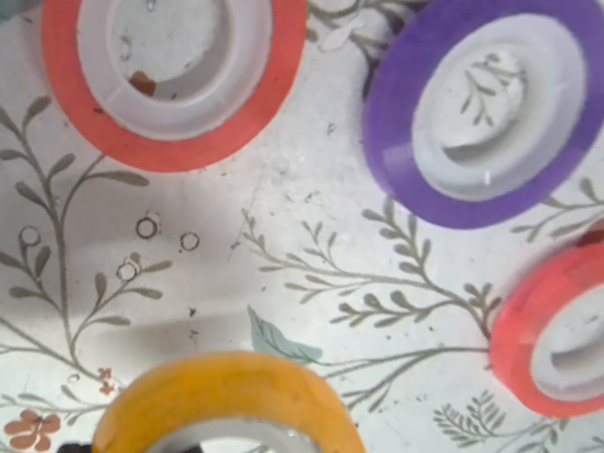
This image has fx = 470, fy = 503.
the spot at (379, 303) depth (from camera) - 14.5 centimetres
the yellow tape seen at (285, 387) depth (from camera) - 8.8 centimetres
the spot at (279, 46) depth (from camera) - 9.9 centimetres
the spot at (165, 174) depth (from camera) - 10.6 centimetres
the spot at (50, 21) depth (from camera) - 8.1 centimetres
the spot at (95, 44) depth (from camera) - 8.6 centimetres
